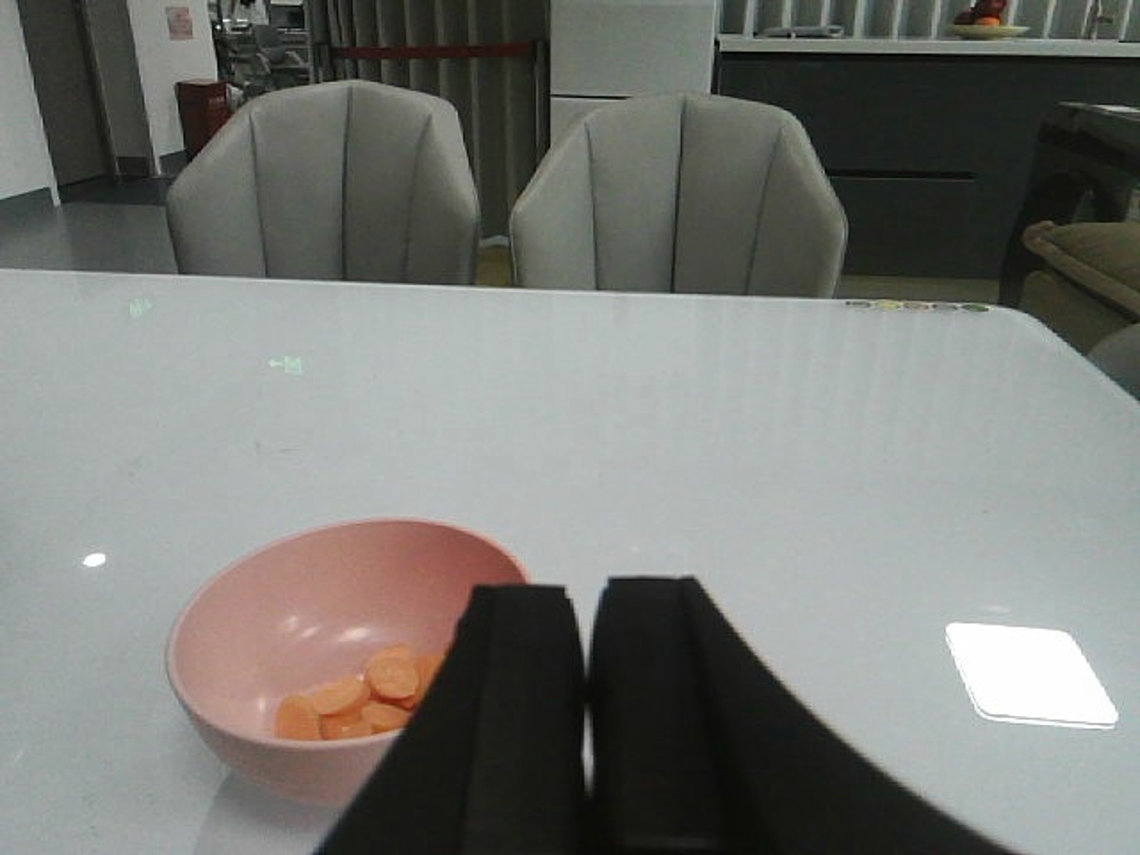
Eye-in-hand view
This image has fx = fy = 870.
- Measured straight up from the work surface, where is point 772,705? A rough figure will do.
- 0.21 metres
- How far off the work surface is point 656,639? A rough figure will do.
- 0.20 metres
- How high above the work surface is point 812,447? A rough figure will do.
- 0.00 metres
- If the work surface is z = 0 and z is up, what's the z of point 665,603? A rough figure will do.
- 0.20 metres
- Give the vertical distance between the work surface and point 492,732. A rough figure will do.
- 0.20 metres
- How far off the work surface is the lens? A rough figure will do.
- 0.27 metres
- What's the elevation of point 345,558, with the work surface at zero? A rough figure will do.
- 0.04 metres
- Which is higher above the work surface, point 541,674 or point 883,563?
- Point 541,674
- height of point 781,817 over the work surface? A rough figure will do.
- 0.21 metres
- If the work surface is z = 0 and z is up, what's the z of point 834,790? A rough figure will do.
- 0.21 metres
